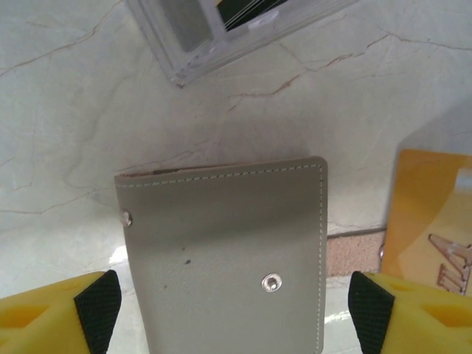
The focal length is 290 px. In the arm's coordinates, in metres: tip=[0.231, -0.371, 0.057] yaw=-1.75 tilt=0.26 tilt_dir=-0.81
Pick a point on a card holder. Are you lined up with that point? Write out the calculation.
Card holder: at (228, 243)
Going straight down, the gripper lands at: (223, 249)
Gap right in the image ≈ 0.003 m
Gap up in the image ≈ 0.003 m
Image right, in the arm's axes = (cos(yaw), sin(yaw)) = (cos(-1.75), sin(-1.75)) = (-0.178, -0.984)
Image up, in the arm's axes = (-sin(yaw), cos(yaw)) = (0.984, -0.178)
Move = gap right · image right + gap up · image up = 0.003 · (-0.178, -0.984) + 0.003 · (0.984, -0.178) = (0.002, -0.003) m
New position = tip + move = (0.231, -0.371) + (0.002, -0.003) = (0.233, -0.374) m
Length of the move = √(0.002² + (-0.003)²) = 0.004 m
Lined up (within 0.02 m)? 0.004 < 0.02, so yes
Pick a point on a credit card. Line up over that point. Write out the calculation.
Credit card: at (431, 221)
Going straight down, the gripper lands at: (223, 249)
Gap right in the image ≈ 0.090 m
Gap up in the image ≈ 0.008 m
Image right, in the arm's axes = (cos(yaw), sin(yaw)) = (cos(-1.75), sin(-1.75)) = (-0.178, -0.984)
Image up, in the arm's axes = (-sin(yaw), cos(yaw)) = (0.984, -0.178)
Move = gap right · image right + gap up · image up = 0.090 · (-0.178, -0.984) + 0.008 · (0.984, -0.178) = (-0.008, -0.090) m
New position = tip + move = (0.231, -0.371) + (-0.008, -0.090) = (0.223, -0.461) m
Length of the move = √((-0.008)² + (-0.090)²) = 0.090 m
Lined up already (within 0.02 m)? 0.090 ≥ 0.02, so no
